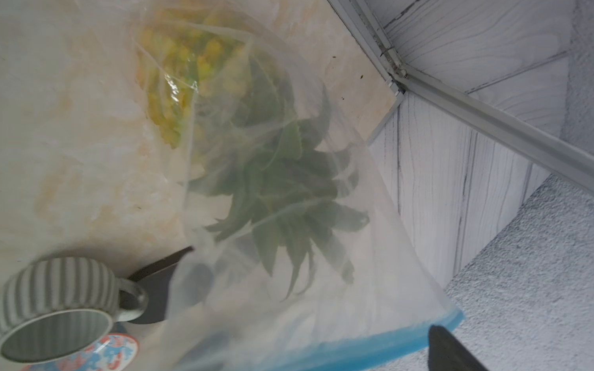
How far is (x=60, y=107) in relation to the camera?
9.89 inches

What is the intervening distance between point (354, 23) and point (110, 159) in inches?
12.67

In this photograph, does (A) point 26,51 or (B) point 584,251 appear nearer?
(A) point 26,51

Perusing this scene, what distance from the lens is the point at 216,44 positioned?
164 mm

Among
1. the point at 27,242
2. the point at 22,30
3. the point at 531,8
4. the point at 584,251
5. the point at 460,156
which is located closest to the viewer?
the point at 531,8

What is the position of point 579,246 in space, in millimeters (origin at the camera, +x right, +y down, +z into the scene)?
(310, 62, 263)

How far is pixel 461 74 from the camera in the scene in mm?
309

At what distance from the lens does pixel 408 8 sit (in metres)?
0.28

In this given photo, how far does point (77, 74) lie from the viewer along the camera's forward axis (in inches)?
9.57

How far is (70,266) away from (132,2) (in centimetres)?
26.1

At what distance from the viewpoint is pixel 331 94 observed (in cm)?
38.6

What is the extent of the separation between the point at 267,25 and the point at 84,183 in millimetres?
248

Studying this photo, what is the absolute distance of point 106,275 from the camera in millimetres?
339

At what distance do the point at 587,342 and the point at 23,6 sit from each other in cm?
56.2

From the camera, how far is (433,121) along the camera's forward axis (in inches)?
15.05

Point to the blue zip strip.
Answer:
(342,352)

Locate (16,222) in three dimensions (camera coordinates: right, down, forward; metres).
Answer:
(-0.276, 0.034, 0.289)

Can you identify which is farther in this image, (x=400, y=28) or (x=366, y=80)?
(x=366, y=80)
